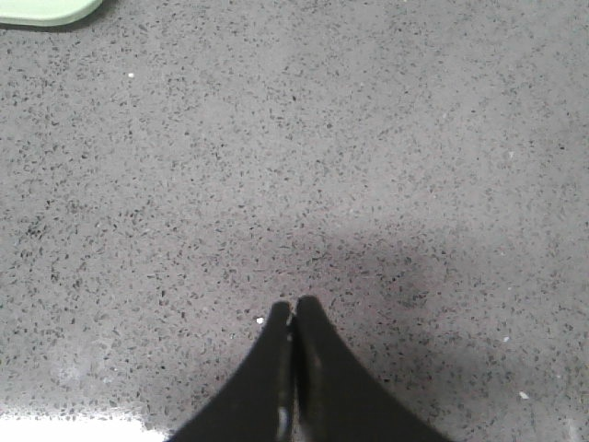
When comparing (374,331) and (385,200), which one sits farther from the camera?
(385,200)

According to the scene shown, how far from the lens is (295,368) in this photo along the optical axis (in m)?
0.089

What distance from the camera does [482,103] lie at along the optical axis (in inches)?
11.25

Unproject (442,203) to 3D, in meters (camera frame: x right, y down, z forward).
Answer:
(0.087, -0.004, 0.262)

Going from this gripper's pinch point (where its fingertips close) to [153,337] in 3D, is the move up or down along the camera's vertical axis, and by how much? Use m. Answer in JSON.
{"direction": "down", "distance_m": 0.030}

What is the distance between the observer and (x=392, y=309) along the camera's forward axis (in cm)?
23.9

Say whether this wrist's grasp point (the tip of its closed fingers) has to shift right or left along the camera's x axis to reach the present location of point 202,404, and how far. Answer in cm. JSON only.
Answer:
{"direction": "left", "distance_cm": 4.5}

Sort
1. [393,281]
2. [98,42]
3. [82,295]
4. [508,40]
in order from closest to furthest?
[82,295], [393,281], [98,42], [508,40]

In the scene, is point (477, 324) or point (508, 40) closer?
point (477, 324)

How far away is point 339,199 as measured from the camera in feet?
0.835

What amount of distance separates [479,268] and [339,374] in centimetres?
19.9

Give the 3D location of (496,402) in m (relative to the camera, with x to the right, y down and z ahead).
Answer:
(0.103, 0.097, 0.231)

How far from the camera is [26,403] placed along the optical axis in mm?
206

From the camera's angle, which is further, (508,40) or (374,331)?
(508,40)

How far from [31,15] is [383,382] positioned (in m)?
0.273

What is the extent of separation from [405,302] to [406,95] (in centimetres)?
12.7

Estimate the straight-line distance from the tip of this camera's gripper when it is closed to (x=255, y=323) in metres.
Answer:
0.117

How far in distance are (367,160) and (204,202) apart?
0.096 meters

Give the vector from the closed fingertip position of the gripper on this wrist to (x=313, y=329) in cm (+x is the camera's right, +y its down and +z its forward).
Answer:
(0.2, -0.7, -2.1)

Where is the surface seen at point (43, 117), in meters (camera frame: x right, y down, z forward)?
(-0.135, -0.051, 0.249)

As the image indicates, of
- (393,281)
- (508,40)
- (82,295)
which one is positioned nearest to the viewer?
(82,295)

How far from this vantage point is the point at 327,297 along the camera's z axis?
9.31 inches

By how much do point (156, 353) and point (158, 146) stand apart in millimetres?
109

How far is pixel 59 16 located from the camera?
25.5cm

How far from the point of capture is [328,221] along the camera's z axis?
25.0cm

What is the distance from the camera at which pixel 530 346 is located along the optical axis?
0.794 ft

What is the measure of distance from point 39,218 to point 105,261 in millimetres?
40
